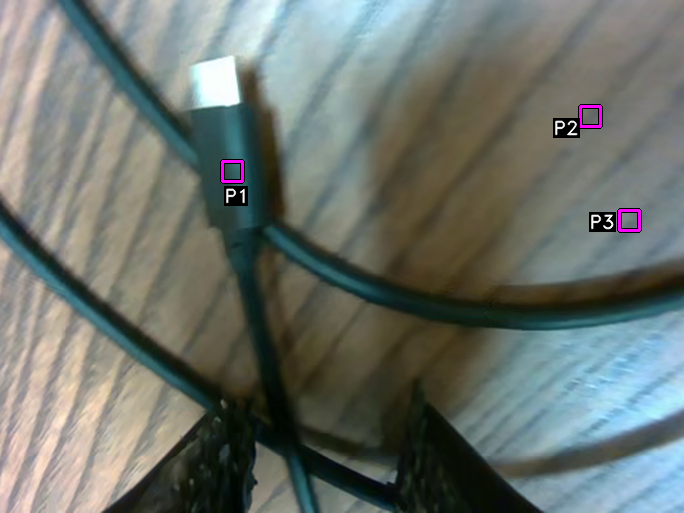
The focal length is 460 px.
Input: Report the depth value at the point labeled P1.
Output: 82mm
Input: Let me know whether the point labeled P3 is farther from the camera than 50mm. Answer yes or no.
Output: yes
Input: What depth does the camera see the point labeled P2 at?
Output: 74mm
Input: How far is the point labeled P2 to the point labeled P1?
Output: 60mm
